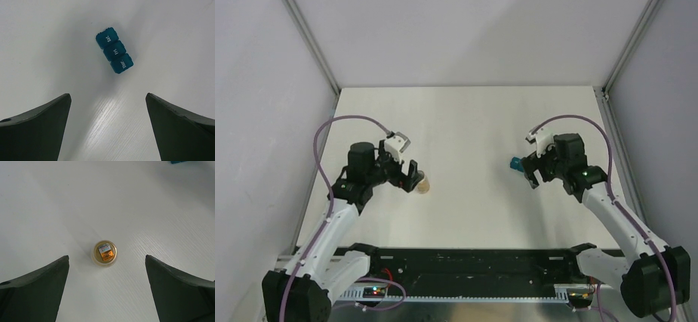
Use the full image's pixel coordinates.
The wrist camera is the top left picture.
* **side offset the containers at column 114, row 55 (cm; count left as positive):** -1.2
